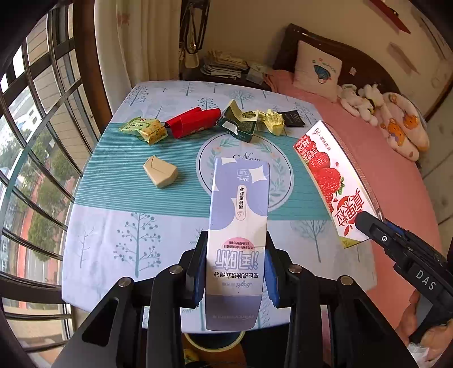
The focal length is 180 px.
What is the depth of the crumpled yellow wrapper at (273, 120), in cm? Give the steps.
Actual size ≈ 7.0 cm
Edge pixels: (265, 111), (283, 132)
Apparent size = √((283 − 265)² + (132 − 111)²) = 28 px
Distance = focal length × actual size ÷ apparent size = 180 × 7.0 ÷ 28 = 45.0 cm
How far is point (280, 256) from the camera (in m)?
0.088
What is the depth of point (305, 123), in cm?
51.1
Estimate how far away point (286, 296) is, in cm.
6.4
